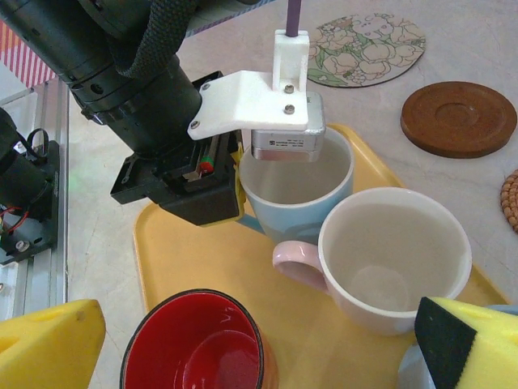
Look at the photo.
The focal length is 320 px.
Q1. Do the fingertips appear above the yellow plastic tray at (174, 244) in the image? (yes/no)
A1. No.

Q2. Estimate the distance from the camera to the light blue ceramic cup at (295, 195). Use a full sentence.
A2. Looking through the camera, the light blue ceramic cup at (295, 195) is about 262 millimetres away.

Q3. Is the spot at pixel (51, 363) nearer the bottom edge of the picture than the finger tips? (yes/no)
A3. Yes.

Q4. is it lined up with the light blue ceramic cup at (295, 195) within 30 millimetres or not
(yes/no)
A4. no

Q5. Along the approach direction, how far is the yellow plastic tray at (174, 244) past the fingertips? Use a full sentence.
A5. The gripper's remaining advance to be level with the yellow plastic tray at (174, 244) is 211 millimetres.

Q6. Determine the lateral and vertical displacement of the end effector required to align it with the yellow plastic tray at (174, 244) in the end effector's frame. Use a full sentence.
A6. To line the gripper up with the yellow plastic tray at (174, 244) in its own frame, it should move 88 millimetres left and 123 millimetres down.

